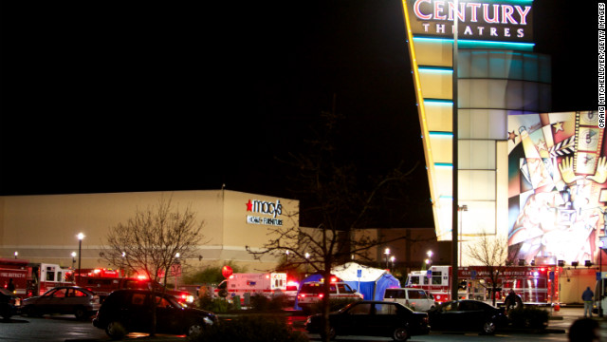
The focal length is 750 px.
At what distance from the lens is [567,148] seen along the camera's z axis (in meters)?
59.6

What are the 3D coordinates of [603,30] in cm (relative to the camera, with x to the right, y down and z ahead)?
(1833, -854, 4550)

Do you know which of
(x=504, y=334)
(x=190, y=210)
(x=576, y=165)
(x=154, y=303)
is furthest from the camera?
(x=190, y=210)

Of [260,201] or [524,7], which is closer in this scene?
[524,7]

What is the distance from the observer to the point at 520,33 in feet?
206

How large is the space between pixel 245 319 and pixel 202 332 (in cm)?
88

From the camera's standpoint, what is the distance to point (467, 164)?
62906mm

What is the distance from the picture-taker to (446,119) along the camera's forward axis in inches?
2362

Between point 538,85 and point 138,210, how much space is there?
3856 centimetres

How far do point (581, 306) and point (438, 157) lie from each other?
16010 mm

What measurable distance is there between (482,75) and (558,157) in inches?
364

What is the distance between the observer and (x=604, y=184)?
5841cm

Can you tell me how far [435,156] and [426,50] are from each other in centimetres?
855

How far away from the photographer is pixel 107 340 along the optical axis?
67.3 feet

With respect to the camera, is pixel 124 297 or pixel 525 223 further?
pixel 525 223

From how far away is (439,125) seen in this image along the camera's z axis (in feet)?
197

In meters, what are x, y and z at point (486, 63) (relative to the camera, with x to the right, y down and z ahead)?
(15.39, -9.08, 62.84)

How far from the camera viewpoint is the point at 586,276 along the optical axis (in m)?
60.4

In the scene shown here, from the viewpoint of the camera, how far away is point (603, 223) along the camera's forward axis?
5812 centimetres

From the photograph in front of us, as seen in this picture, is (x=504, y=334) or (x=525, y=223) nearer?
(x=504, y=334)

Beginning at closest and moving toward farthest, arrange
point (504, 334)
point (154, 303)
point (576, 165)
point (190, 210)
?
point (154, 303) < point (504, 334) < point (576, 165) < point (190, 210)

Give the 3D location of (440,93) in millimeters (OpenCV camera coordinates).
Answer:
(11038, -6226, 60031)

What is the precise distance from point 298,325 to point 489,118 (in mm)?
37642
